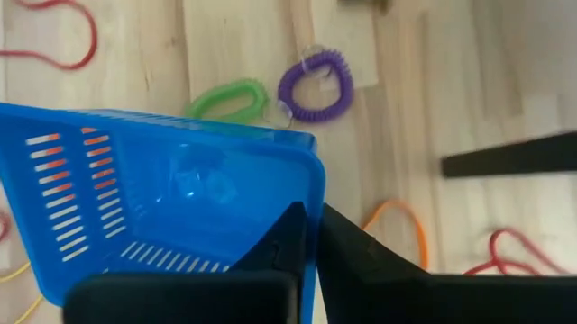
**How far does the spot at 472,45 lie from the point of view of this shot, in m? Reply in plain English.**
Measured from the camera, the spot at 472,45 is 0.203 m away.

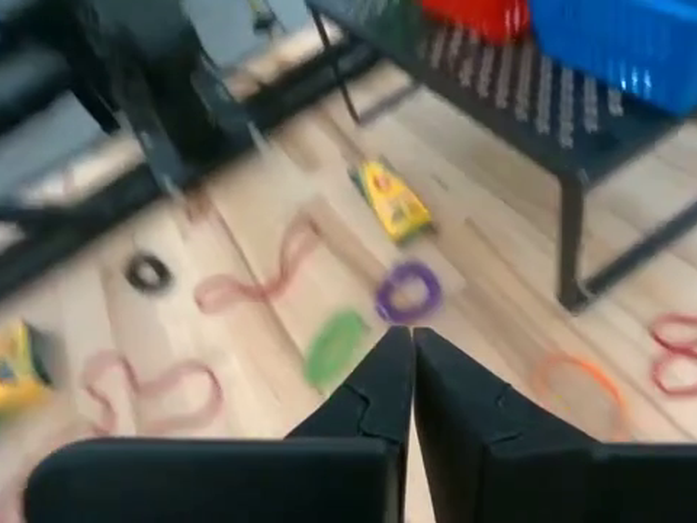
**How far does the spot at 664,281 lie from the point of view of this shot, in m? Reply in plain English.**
Measured from the camera, the spot at 664,281 is 0.305 m away.

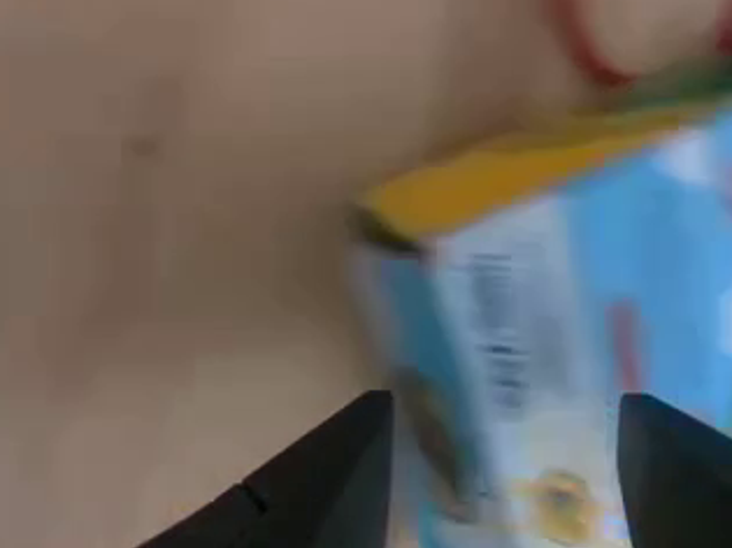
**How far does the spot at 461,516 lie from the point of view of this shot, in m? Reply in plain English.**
Measured from the camera, the spot at 461,516 is 0.122 m away.

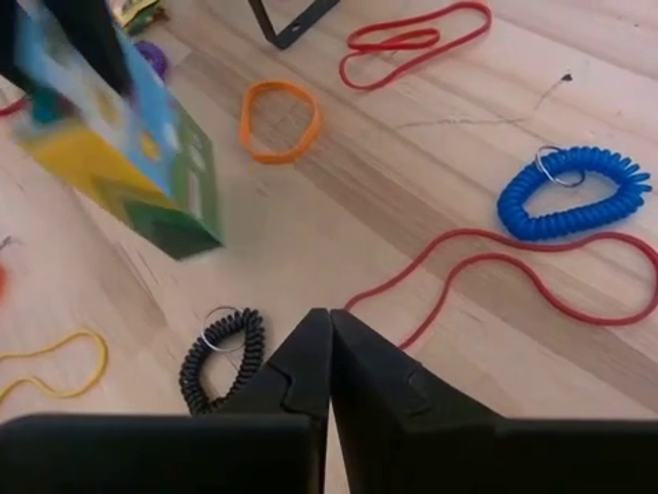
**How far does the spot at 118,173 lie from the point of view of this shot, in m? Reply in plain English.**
Measured from the camera, the spot at 118,173 is 0.155 m away.

